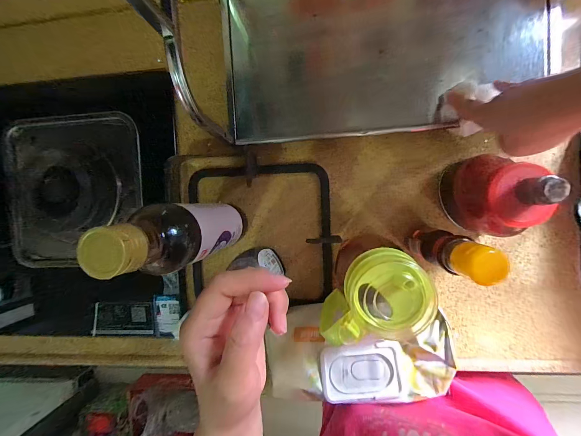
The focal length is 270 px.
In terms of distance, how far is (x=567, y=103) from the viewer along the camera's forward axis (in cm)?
19.4

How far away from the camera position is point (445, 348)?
32.1cm

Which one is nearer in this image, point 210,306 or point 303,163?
point 210,306

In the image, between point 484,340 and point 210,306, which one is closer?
point 210,306

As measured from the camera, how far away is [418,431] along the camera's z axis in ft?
0.798

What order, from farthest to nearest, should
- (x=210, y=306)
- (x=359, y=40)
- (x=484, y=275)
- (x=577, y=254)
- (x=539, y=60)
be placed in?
(x=359, y=40)
(x=577, y=254)
(x=539, y=60)
(x=484, y=275)
(x=210, y=306)

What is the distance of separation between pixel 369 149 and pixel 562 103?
0.203 m

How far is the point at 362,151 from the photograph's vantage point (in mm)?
381

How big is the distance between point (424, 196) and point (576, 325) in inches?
10.37

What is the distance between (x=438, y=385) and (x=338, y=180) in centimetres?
28.1

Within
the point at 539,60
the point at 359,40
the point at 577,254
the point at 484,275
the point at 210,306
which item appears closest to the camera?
the point at 210,306

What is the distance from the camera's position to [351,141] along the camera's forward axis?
0.384 meters

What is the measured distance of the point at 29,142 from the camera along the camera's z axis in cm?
41.6

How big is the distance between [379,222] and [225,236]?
0.215m

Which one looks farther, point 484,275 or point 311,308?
point 311,308

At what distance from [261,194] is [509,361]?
42.1 cm

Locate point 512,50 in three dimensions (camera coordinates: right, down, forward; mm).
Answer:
(264, -198, 318)

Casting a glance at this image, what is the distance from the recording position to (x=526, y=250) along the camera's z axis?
0.361 meters

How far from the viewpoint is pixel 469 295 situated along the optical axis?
0.373m

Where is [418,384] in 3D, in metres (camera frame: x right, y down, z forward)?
(0.154, 0.200, 0.323)

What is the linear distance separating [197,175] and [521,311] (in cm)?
49.8

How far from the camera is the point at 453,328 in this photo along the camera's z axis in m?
0.377

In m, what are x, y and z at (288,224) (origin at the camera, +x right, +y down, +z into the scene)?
(-0.003, 0.009, 0.399)
